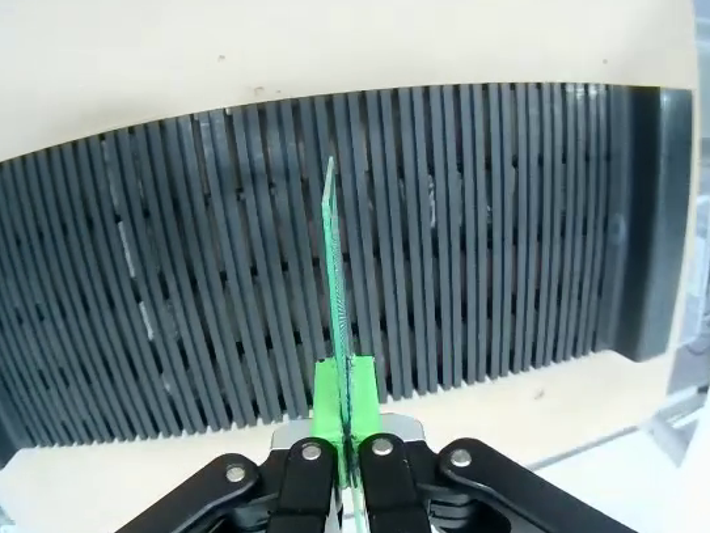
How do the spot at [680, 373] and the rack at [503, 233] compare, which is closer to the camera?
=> the rack at [503, 233]
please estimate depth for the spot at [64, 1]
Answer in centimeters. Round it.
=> approximately 19 cm
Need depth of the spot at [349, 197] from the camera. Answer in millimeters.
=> approximately 231 mm
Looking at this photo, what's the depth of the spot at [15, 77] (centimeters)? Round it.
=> approximately 20 cm
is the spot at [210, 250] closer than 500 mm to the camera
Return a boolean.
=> true
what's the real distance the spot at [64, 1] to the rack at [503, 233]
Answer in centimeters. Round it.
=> approximately 27 cm
